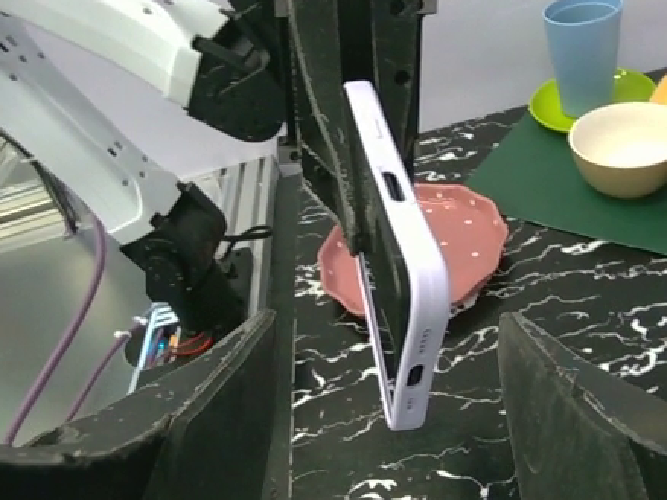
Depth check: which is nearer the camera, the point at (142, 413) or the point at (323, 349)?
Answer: the point at (142, 413)
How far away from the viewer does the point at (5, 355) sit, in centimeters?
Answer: 71.5cm
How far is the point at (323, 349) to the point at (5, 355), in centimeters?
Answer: 39.1cm
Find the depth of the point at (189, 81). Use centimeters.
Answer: 40.1cm
